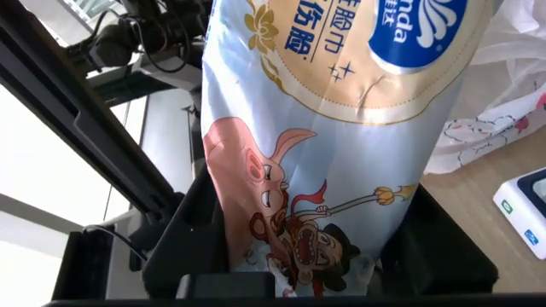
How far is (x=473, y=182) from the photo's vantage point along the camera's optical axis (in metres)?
0.45

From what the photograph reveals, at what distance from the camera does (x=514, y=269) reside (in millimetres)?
367

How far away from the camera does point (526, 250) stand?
0.37 metres

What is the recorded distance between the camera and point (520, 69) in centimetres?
50.6

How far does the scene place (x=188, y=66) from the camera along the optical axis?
53.6 cm

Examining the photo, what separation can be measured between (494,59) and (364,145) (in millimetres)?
613

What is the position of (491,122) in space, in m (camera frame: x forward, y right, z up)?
(0.432, 0.341, 0.042)

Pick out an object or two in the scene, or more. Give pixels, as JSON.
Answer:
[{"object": "bag", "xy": [503, 102]}]

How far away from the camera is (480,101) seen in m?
0.52

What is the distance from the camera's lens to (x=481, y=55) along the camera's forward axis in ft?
1.73

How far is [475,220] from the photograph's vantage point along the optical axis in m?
0.42

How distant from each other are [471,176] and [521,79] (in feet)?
0.71

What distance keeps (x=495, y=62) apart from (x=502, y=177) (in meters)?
0.24

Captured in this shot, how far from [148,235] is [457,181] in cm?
49.0

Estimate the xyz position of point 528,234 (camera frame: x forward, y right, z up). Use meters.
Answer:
(0.362, 0.334, -0.111)
